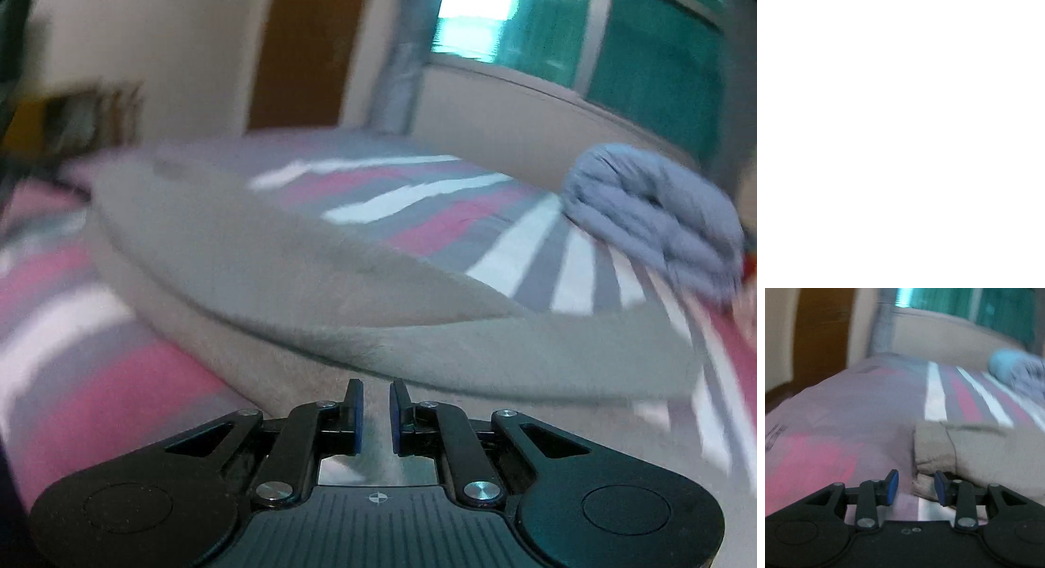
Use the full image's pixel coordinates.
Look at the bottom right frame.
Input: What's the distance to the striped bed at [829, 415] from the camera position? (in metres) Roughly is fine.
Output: 0.4
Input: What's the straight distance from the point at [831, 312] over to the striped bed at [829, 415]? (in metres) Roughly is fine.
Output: 1.8
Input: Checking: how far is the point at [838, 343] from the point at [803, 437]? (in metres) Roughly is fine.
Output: 1.7
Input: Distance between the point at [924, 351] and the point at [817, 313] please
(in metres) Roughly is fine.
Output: 1.3
